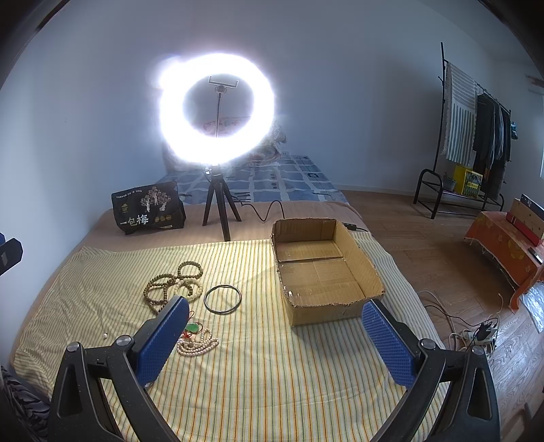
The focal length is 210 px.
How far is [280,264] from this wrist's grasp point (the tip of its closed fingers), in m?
0.330

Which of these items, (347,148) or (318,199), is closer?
(318,199)

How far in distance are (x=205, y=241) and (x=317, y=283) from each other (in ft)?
1.041

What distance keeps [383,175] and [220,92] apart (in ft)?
6.256

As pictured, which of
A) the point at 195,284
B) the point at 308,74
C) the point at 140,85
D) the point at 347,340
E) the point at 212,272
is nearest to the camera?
the point at 347,340

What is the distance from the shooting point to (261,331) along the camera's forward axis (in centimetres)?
32.0

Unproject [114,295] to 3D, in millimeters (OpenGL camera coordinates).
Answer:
(-350, -132, -350)

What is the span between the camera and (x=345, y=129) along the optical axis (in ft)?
5.288

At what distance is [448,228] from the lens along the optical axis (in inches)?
52.35

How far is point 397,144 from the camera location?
1648 millimetres

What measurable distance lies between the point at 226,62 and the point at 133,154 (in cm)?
78.0

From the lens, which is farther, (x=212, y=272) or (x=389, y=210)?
(x=389, y=210)

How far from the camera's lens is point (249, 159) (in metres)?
1.260

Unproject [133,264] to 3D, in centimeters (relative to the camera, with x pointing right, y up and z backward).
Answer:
(-35.8, -7.2, -44.3)

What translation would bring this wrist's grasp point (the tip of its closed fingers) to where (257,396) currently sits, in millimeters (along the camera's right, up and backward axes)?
(-23, -182, -94)

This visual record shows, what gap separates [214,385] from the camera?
9.19 inches

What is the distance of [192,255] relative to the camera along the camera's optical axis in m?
0.483

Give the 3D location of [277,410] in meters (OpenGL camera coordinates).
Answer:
(0.006, -0.230, -0.206)

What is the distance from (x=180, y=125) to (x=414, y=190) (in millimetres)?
2324

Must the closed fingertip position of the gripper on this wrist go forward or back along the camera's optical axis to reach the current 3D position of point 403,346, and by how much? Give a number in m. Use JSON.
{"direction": "back", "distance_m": 0.068}

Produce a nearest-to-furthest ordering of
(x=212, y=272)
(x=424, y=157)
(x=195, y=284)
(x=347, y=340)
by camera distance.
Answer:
(x=347, y=340) < (x=195, y=284) < (x=212, y=272) < (x=424, y=157)

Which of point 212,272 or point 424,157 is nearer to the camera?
point 212,272

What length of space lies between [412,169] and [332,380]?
7.400 feet

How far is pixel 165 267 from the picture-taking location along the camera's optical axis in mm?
446

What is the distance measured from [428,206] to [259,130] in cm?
195.3

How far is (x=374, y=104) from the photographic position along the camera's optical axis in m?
1.458

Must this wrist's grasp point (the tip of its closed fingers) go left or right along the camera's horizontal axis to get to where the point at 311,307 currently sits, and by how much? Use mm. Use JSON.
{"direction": "right", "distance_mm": 54}
